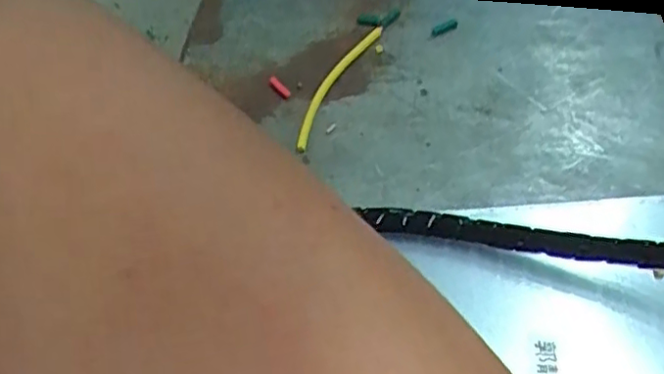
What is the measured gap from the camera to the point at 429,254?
0.248 metres

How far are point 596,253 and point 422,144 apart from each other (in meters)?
0.093

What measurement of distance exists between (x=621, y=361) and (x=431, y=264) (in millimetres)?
76

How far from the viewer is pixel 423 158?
0.293 m

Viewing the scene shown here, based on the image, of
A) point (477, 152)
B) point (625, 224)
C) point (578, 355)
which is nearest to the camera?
point (578, 355)

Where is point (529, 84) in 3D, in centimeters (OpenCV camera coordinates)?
(9.4, -4.9, 30.8)

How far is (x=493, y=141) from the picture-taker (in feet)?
0.971

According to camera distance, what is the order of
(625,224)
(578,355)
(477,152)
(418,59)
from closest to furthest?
(578,355) < (625,224) < (477,152) < (418,59)

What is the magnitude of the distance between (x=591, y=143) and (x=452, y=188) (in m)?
0.067

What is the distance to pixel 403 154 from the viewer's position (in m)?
0.295

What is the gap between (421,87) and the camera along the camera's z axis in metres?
0.313

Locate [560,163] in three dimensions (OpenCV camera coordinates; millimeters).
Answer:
(103, -10, 289)

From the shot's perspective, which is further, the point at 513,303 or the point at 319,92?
the point at 319,92

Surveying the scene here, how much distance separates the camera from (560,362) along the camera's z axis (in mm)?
232

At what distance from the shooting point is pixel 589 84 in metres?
0.306

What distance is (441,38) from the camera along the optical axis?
0.332 metres

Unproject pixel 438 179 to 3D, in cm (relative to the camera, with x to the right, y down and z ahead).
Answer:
(4.8, -0.3, 29.0)

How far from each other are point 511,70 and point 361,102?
7.5cm

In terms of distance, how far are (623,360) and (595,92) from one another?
0.427 ft

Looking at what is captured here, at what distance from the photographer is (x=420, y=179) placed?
29.0cm

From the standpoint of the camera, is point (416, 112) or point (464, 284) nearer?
point (464, 284)

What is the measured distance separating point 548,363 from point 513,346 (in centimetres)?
1.3

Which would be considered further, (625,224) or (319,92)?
(319,92)
